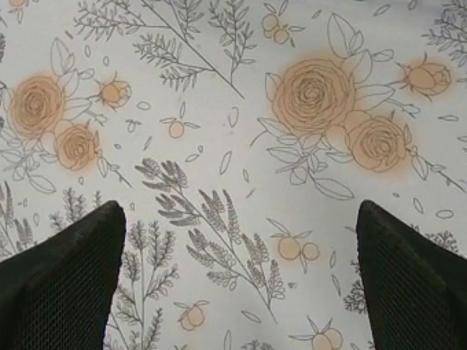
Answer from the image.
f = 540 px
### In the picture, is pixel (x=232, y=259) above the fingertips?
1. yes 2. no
2

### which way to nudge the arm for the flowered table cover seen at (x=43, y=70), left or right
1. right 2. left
2

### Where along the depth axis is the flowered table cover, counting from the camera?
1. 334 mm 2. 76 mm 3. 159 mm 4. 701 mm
1

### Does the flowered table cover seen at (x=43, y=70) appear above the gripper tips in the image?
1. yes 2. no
1

